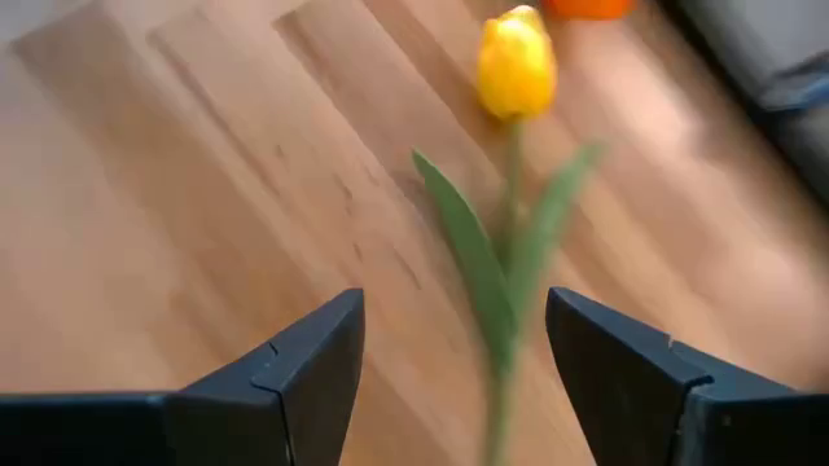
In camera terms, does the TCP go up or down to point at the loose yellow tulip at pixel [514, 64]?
up
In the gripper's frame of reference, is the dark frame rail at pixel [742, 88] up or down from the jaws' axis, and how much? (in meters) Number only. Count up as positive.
0.051
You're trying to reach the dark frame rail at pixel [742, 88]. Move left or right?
right
